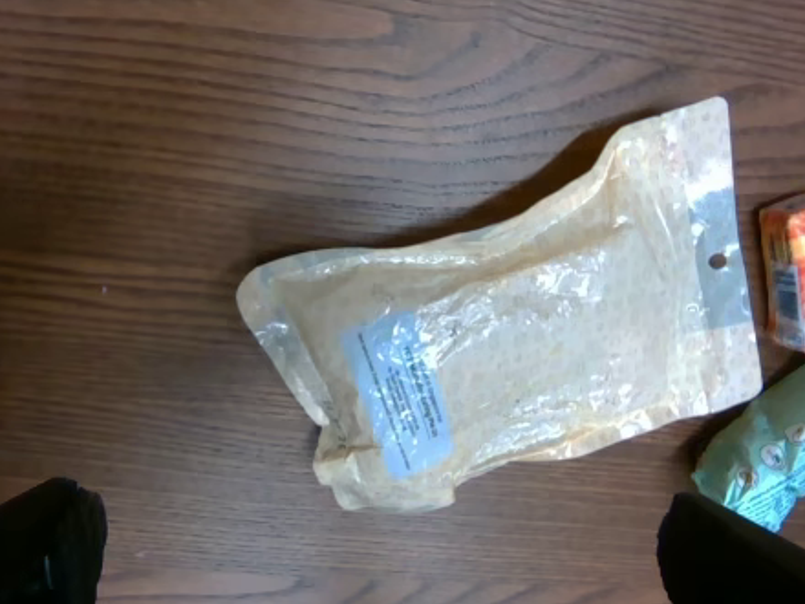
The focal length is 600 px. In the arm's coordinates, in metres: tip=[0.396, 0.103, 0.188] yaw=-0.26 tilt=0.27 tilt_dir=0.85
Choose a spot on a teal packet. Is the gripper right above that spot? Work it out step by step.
Teal packet: pixel (802, 443)
Going straight down, the gripper lands at: (326, 303)
Error right in the picture: about 0.233 m
Error up in the picture: about -0.074 m
Picture right, in the arm's axes = (cos(yaw), sin(yaw)) = (cos(-0.26), sin(-0.26)) = (0.966, -0.257)
Picture up, in the arm's axes = (-sin(yaw), cos(yaw)) = (0.257, 0.966)
Move = error right * picture right + error up * picture up = 0.233 * (0.966, -0.257) + (-0.074) * (0.257, 0.966) = (0.206, -0.131) m
New position = tip + move = (0.396, 0.103) + (0.206, -0.131) = (0.602, -0.028) m
Distance to move = sqrt(0.206^2 + (-0.131)^2) = 0.244 m
Lined up (within 0.02 m)? 0.244 >= 0.02, so no
